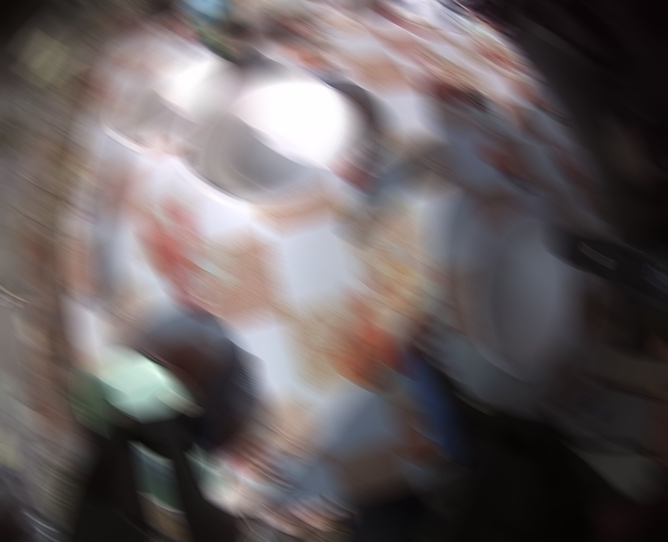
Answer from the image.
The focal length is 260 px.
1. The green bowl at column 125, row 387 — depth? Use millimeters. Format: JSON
{"value_mm": 172}
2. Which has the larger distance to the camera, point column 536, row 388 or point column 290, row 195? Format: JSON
{"value": "point column 536, row 388"}
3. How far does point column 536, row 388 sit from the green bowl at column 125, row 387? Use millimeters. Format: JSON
{"value_mm": 419}
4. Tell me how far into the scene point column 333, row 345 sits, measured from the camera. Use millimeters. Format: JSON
{"value_mm": 193}
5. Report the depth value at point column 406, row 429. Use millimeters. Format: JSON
{"value_mm": 189}
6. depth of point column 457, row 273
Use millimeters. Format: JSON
{"value_mm": 199}
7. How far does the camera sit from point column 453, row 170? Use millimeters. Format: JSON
{"value_mm": 205}
